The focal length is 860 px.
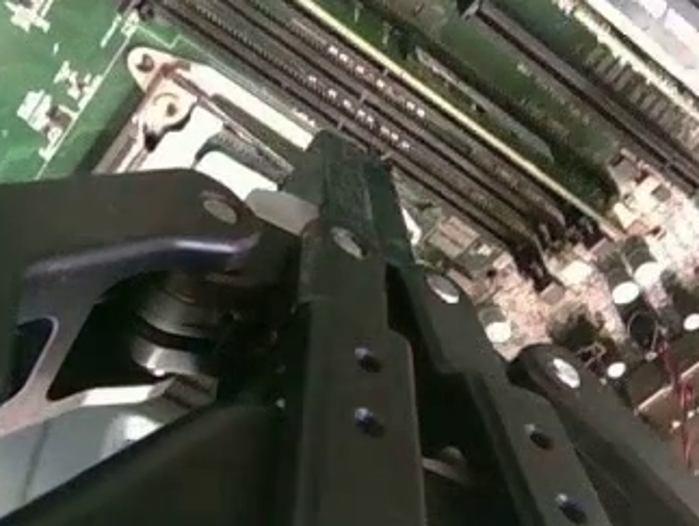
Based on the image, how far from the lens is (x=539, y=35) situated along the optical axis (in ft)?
0.749

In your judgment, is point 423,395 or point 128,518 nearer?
point 128,518

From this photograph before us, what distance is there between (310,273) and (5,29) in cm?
16.0

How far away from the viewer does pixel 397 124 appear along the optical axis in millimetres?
244

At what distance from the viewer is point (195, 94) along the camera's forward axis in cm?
23.6

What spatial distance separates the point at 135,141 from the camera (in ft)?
0.790

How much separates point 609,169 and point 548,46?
49 millimetres

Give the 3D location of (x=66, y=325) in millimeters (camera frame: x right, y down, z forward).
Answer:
(-32, 7, 93)

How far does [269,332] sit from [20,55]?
16.1 centimetres

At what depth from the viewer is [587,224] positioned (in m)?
0.252

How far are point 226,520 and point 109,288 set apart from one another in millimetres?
43

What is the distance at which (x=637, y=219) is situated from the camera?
27.0 centimetres

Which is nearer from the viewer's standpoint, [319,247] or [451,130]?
[319,247]

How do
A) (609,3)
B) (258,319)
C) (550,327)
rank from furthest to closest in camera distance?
(550,327), (609,3), (258,319)

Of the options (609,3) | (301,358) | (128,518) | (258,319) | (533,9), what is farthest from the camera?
(533,9)

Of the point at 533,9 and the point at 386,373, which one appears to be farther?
the point at 533,9

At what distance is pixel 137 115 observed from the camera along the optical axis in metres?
0.238

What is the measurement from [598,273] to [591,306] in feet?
0.044

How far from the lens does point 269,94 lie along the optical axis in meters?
0.242

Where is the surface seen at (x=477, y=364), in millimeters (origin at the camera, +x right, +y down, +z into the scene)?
(16, 13, 112)

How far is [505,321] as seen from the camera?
28.3 centimetres

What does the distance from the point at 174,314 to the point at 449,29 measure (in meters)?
0.150

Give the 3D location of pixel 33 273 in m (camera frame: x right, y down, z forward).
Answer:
(-0.032, 0.001, 0.084)
